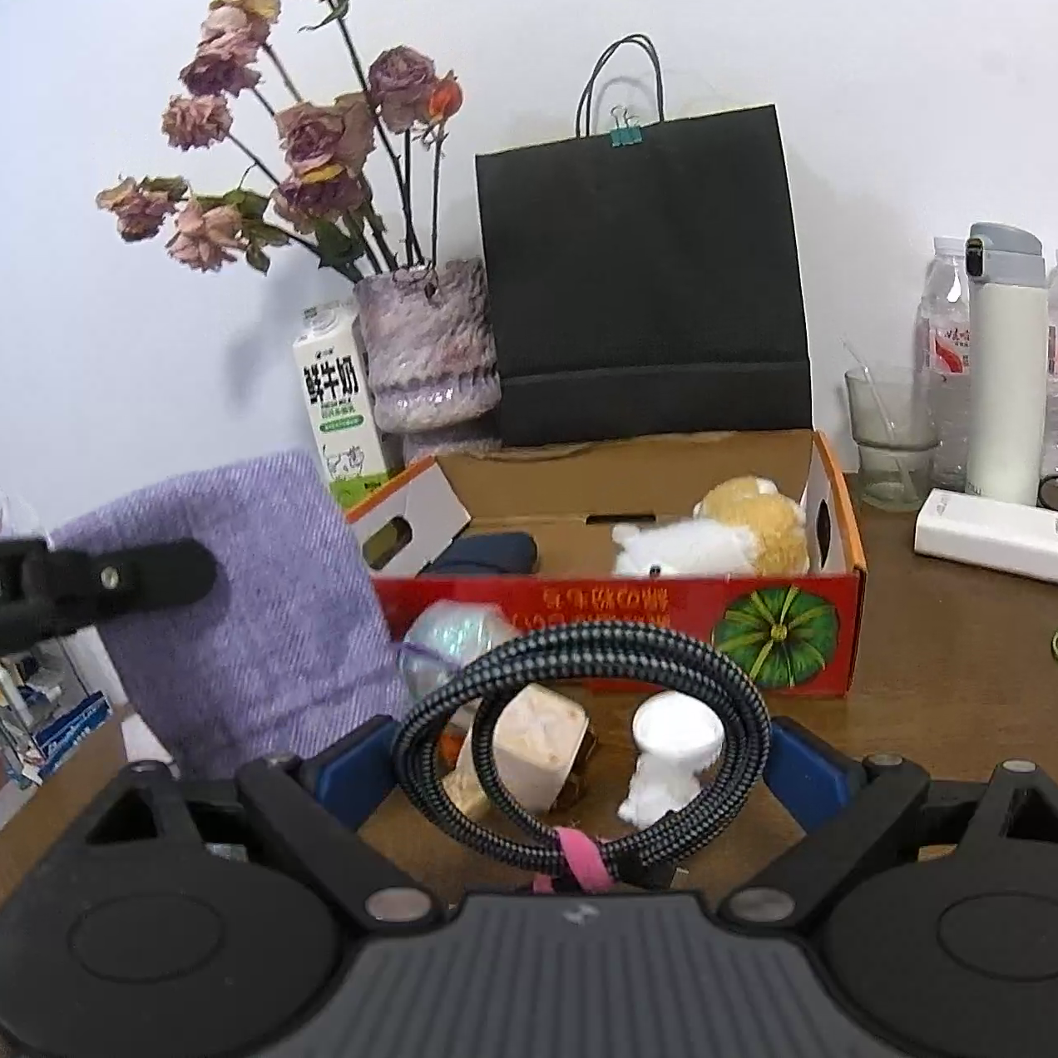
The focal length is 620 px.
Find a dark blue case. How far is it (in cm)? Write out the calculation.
Location: (491, 554)
Endpoints: (437, 555), (538, 553)
Apparent span = √((538 − 437)² + (555 − 553)²) = 101 px
True span ≈ 7.2 cm
Distance from the camera = focal length × true span / apparent span = 620 × 7.2 / 101 = 44.2 cm
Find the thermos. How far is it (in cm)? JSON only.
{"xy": [1003, 360], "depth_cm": 35.2}
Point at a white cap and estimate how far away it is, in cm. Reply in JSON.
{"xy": [669, 739], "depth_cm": 25.9}
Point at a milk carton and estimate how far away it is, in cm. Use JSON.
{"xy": [336, 401], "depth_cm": 57.4}
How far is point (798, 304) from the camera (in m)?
0.403
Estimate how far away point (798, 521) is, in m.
0.355
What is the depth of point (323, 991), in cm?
4.1
